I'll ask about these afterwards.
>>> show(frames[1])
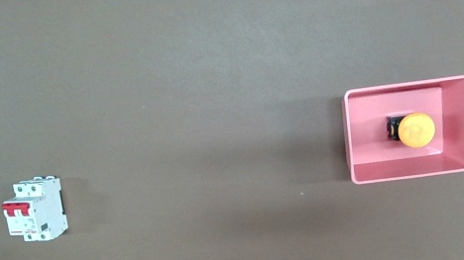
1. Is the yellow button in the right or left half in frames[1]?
Right
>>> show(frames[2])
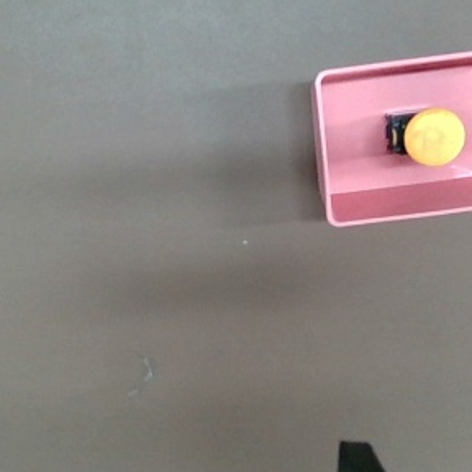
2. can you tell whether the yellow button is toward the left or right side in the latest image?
Right
